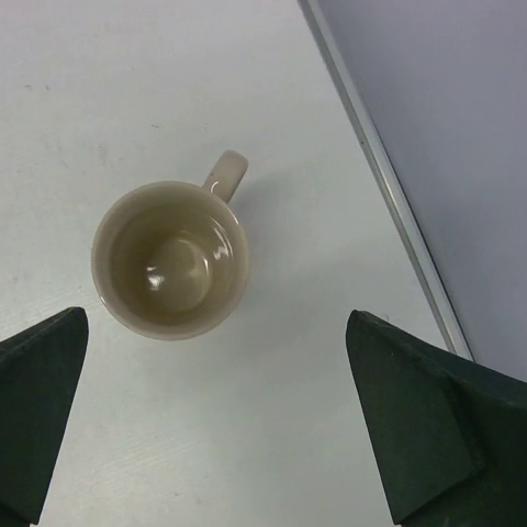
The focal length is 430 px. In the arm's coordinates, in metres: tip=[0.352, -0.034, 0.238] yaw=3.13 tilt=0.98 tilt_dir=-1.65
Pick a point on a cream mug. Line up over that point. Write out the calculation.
Cream mug: at (169, 257)
Where the gripper would land: (200, 313)
Gap right in the image ≈ -0.022 m
Gap up in the image ≈ 0.048 m
Image right, in the arm's axes = (cos(yaw), sin(yaw)) = (cos(3.13), sin(3.13)) = (-1.000, 0.012)
Image up, in the arm's axes = (-sin(yaw), cos(yaw)) = (-0.012, -1.000)
Move = gap right × image right + gap up × image up = -0.022 × (-1.000, 0.012) + 0.048 × (-0.012, -1.000) = (0.021, -0.048) m
New position = tip + move = (0.352, -0.034) + (0.021, -0.048) = (0.373, -0.082) m
Length of the move = √(0.021² + (-0.048)²) = 0.052 m
Lined up before the move (within 0.02 m)? 0.052 ≥ 0.02, so no
